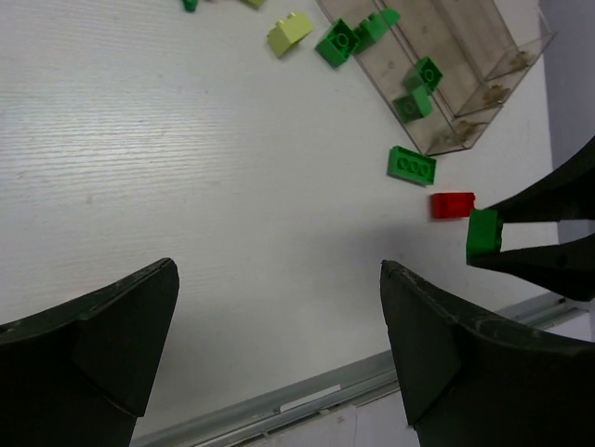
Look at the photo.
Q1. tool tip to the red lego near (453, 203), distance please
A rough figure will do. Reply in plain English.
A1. Right now, the red lego near (453, 203) is 362 mm from the gripper tips.

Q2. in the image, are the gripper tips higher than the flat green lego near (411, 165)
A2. No.

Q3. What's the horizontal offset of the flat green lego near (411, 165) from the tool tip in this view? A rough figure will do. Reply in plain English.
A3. Relative to the jaws, the side-to-side position of the flat green lego near (411, 165) is 145 mm right.

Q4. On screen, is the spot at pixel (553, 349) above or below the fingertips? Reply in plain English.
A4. In the 2D image, the spot at pixel (553, 349) is below the fingertips.

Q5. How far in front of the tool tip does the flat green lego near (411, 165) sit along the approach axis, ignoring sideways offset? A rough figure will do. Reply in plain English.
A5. Looking down the gripper's axis, the fingertips are behind the flat green lego near (411, 165) by 244 mm.

